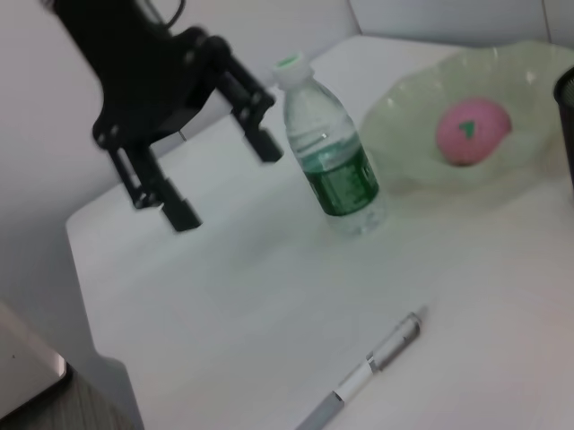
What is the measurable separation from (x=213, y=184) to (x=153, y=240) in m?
0.11

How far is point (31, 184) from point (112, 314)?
1.181 feet

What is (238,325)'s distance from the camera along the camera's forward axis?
496 millimetres

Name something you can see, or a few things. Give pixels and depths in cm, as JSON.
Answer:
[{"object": "pen", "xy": [372, 365], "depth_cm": 38.7}, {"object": "peach", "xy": [473, 132], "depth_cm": 49.5}, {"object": "fruit plate", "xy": [404, 134], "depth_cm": 58.8}]

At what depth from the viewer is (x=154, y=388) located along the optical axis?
1.569ft

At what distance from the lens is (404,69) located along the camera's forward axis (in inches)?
30.59

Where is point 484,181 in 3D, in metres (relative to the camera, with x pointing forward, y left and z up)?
(0.492, -0.172, 0.031)

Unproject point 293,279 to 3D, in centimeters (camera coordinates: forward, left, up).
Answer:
(51.2, 0.0, -6.0)

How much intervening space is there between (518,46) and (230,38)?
0.49 m

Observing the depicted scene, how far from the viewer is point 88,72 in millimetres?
825

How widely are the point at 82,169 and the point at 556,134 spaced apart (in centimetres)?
68.9

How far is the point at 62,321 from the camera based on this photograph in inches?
37.65

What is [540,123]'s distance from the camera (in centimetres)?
53.2

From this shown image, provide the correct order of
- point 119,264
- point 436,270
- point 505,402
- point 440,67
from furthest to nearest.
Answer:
point 119,264, point 440,67, point 436,270, point 505,402

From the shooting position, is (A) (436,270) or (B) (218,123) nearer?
(A) (436,270)

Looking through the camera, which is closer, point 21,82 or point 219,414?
point 219,414

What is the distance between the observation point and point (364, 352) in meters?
0.41

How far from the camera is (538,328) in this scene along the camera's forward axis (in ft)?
1.20
